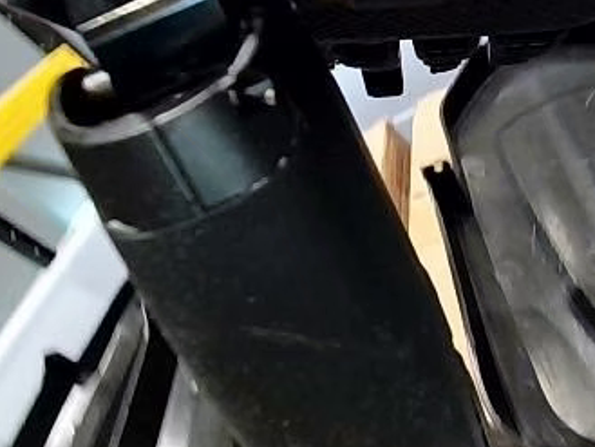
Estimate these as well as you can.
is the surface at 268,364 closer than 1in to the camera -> No
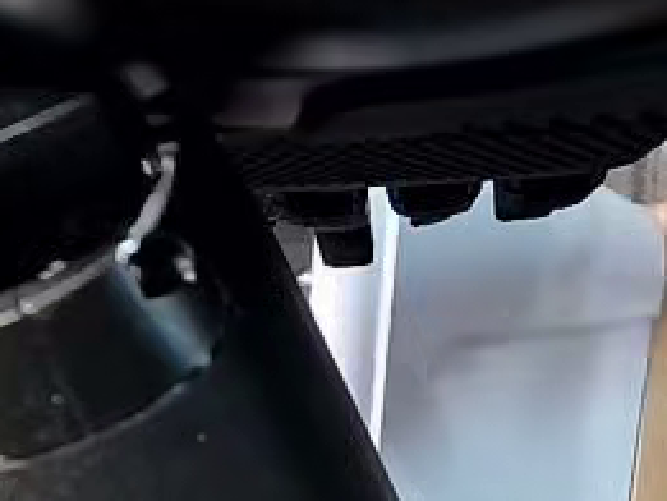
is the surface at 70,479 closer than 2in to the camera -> No
